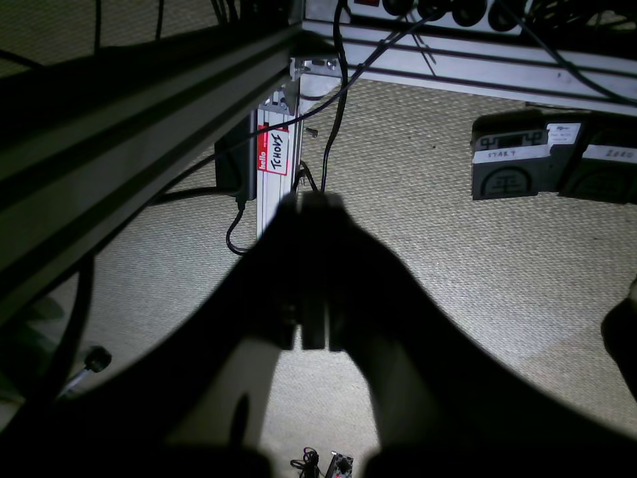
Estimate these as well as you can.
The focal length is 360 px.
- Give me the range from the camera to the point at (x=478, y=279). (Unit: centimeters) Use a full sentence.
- The estimated depth of the point at (x=478, y=279) from the camera is 68.9cm.
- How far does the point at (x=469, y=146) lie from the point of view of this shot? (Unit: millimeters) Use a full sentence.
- Relative to the camera, the point at (x=469, y=146) sits at a depth of 551mm.
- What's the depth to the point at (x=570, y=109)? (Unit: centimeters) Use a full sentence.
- Looking through the camera, the point at (x=570, y=109) is about 48.1cm away.
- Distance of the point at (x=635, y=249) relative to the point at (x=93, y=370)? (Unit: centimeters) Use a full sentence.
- The point at (x=93, y=370) and the point at (x=635, y=249) sit about 141.6cm from each other.
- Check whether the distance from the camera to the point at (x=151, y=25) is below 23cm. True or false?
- false
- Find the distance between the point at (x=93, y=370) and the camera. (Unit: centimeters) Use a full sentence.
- The z-distance from the camera to the point at (x=93, y=370) is 115.3cm.
